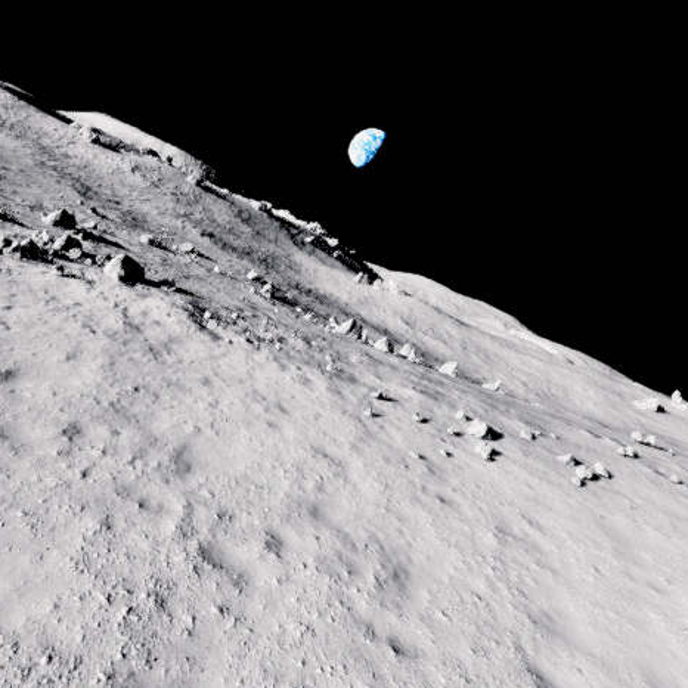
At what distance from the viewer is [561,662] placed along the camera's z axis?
6815 millimetres

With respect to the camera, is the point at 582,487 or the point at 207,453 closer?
the point at 207,453

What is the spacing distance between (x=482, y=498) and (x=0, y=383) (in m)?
10.2

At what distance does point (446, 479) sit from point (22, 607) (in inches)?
331

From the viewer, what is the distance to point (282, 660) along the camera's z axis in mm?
5539

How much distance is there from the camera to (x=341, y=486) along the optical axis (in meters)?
9.47

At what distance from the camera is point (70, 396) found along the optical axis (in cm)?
937

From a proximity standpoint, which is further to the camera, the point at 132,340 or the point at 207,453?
the point at 132,340

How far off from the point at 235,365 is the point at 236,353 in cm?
130

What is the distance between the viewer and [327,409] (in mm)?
13162

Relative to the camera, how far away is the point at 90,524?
21.2 ft

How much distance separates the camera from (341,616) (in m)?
6.40

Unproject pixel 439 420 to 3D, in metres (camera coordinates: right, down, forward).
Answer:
(3.01, 2.41, 15.03)

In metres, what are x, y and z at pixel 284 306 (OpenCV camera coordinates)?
(-5.30, -3.31, 41.61)

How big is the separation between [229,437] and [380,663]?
532cm

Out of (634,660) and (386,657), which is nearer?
(386,657)

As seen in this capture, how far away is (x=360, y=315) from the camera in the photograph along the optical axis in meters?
69.9

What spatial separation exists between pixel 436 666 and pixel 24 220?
33161mm

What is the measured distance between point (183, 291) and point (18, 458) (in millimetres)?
17567

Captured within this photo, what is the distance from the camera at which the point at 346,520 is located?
8.45 metres

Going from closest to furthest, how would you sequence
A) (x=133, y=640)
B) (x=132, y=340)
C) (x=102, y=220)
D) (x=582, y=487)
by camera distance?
1. (x=133, y=640)
2. (x=582, y=487)
3. (x=132, y=340)
4. (x=102, y=220)

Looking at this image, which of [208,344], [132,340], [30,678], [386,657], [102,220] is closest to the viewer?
[30,678]

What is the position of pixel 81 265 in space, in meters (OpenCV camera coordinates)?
(-11.93, -3.58, 21.34)
